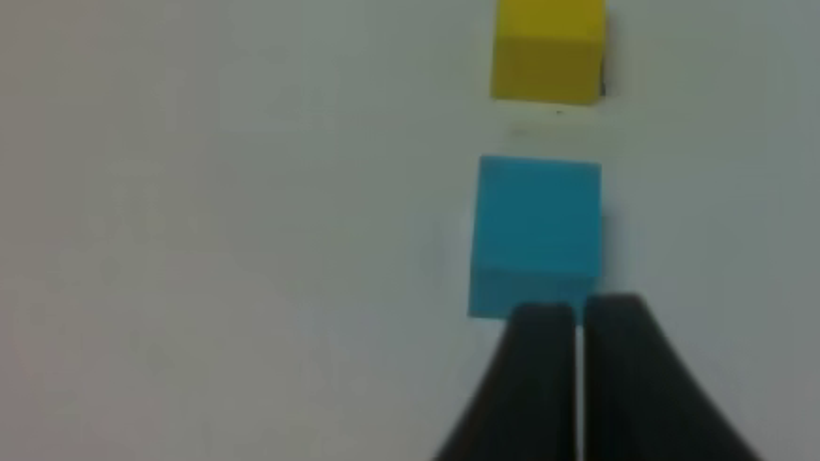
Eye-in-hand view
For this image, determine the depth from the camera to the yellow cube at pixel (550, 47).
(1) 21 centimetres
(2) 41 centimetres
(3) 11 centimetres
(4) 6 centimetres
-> (2) 41 centimetres
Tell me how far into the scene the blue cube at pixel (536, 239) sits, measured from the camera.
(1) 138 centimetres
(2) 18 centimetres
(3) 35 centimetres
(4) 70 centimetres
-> (3) 35 centimetres
